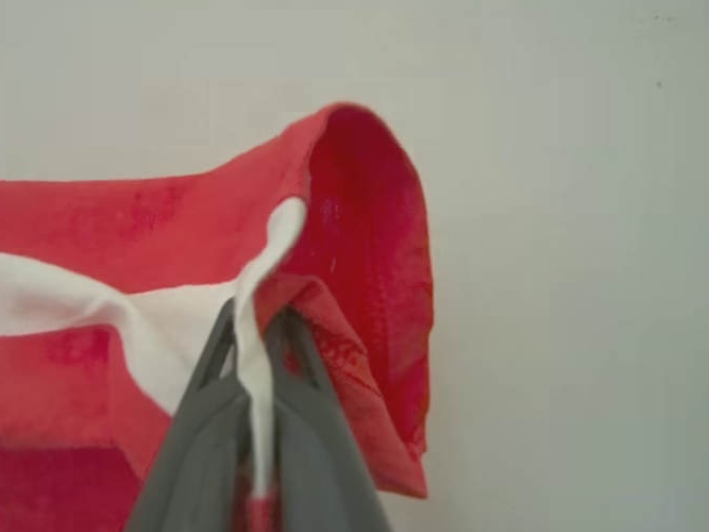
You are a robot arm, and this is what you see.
[request] Report the depth value at pixel <705, 175>. A rough figure will do.
[reply] Roughly 0.22 m.
[request] If I'm looking through this camera, how far away is pixel <519, 251>? A rough figure will do.
[reply] Roughly 0.23 m.
[request] What's the camera depth reading for pixel <96, 134>? A rough figure will do.
[reply] Roughly 0.20 m.
